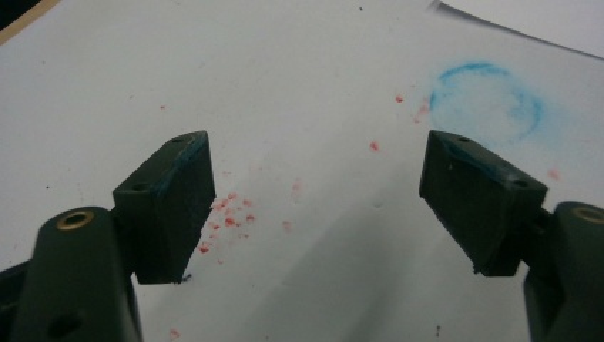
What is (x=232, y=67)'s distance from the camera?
7.82 inches

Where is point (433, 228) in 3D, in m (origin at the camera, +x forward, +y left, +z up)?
(0.124, -0.053, -0.023)

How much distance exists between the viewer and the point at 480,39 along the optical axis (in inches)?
6.29

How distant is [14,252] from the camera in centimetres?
17.4

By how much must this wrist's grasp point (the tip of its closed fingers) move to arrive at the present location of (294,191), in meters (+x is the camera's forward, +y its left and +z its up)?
(0.040, 0.009, -0.014)

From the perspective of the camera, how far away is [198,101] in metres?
0.192

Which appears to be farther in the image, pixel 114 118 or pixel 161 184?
pixel 114 118

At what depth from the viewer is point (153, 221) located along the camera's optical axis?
0.243ft

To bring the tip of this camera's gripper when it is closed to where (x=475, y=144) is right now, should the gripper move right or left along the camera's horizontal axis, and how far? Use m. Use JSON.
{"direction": "right", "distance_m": 0.047}

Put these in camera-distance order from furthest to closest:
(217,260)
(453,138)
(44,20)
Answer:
1. (44,20)
2. (217,260)
3. (453,138)

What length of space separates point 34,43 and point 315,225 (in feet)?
1.073

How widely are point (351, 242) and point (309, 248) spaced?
0.058ft

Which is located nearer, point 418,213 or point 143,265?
point 143,265

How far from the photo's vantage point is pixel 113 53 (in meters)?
0.243

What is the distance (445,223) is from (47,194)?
8.73 inches

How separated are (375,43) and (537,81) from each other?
82 millimetres

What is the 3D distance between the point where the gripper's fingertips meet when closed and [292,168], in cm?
4.7

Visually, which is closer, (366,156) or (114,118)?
(366,156)

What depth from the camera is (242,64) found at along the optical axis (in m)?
0.197

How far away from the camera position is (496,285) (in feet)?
0.360

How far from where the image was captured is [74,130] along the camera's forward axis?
0.211 metres

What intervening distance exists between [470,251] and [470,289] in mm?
35

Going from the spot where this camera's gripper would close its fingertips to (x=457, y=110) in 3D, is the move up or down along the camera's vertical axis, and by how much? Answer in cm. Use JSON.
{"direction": "up", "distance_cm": 2.4}

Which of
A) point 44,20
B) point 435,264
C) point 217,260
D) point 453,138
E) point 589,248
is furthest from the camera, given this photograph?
point 44,20

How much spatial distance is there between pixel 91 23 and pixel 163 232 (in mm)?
292

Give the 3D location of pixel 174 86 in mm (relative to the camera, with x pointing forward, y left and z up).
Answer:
(205, 85, 57)

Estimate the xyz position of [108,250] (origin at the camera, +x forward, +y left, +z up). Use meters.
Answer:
(0.063, 0.039, -0.016)
